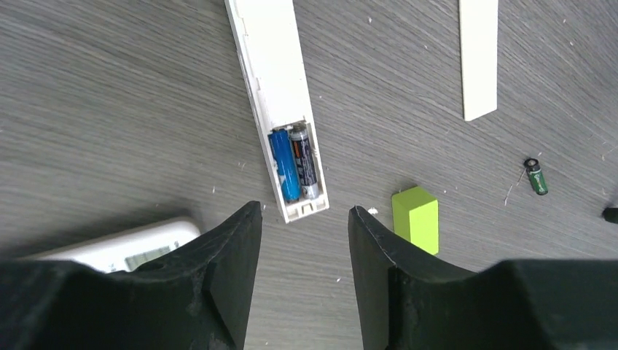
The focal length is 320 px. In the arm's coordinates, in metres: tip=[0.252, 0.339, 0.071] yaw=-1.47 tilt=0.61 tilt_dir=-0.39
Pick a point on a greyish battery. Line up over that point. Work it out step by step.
Greyish battery: at (304, 161)
Where the gripper would land: (286, 185)
Offset right in the picture ≈ 0.010 m
Offset up in the picture ≈ 0.013 m
Picture right, in the arm's axes = (cos(yaw), sin(yaw)) = (cos(-1.47), sin(-1.47)) = (0.101, -0.995)
Picture up, in the arm's axes = (-sin(yaw), cos(yaw)) = (0.995, 0.101)
Move = offset right × picture right + offset up × picture up = 0.010 × (0.101, -0.995) + 0.013 × (0.995, 0.101) = (0.014, -0.009) m
Goal = tip + move = (0.252, 0.339) + (0.014, -0.009) = (0.266, 0.330) m
Length of the move = √(0.014² + (-0.009)²) = 0.017 m
Lined up before moving (within 0.02 m)? 0.017 < 0.02, so yes
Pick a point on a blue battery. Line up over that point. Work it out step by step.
Blue battery: at (284, 164)
Where the gripper would land: (286, 185)
Offset right in the picture ≈ -0.001 m
Offset up in the picture ≈ 0.012 m
Picture right, in the arm's axes = (cos(yaw), sin(yaw)) = (cos(-1.47), sin(-1.47)) = (0.101, -0.995)
Picture up, in the arm's axes = (-sin(yaw), cos(yaw)) = (0.995, 0.101)
Move = offset right × picture right + offset up × picture up = -0.001 × (0.101, -0.995) + 0.012 × (0.995, 0.101) = (0.012, 0.002) m
Goal = tip + move = (0.252, 0.339) + (0.012, 0.002) = (0.264, 0.341) m
Length of the move = √(0.012² + 0.002²) = 0.012 m
Lined up before moving (within 0.02 m)? 0.012 < 0.02, so yes
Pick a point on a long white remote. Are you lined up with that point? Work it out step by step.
Long white remote: at (272, 81)
Where the gripper would land: (286, 185)
Offset right in the picture ≈ -0.006 m
Offset up in the picture ≈ 0.057 m
Picture right, in the arm's axes = (cos(yaw), sin(yaw)) = (cos(-1.47), sin(-1.47)) = (0.101, -0.995)
Picture up, in the arm's axes = (-sin(yaw), cos(yaw)) = (0.995, 0.101)
Move = offset right × picture right + offset up × picture up = -0.006 × (0.101, -0.995) + 0.057 × (0.995, 0.101) = (0.056, 0.012) m
Goal = tip + move = (0.252, 0.339) + (0.056, 0.012) = (0.308, 0.351) m
Length of the move = √(0.056² + 0.012²) = 0.057 m
Lined up (within 0.02 m)? 0.057 ≥ 0.02, so no
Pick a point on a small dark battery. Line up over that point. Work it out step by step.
Small dark battery: at (537, 177)
Where the gripper would land: (286, 185)
Offset right in the picture ≈ 0.235 m
Offset up in the picture ≈ -0.030 m, ignoring height (the point only appears above the landing spot because of the viewpoint)
Picture right, in the arm's axes = (cos(yaw), sin(yaw)) = (cos(-1.47), sin(-1.47)) = (0.101, -0.995)
Picture up, in the arm's axes = (-sin(yaw), cos(yaw)) = (0.995, 0.101)
Move = offset right × picture right + offset up × picture up = 0.235 × (0.101, -0.995) + (-0.030) × (0.995, 0.101) = (-0.006, -0.237) m
Goal = tip + move = (0.252, 0.339) + (-0.006, -0.237) = (0.246, 0.102) m
Length of the move = √((-0.006)² + (-0.237)²) = 0.237 m
Lined up before moving (within 0.02 m)? 0.237 ≥ 0.02, so no
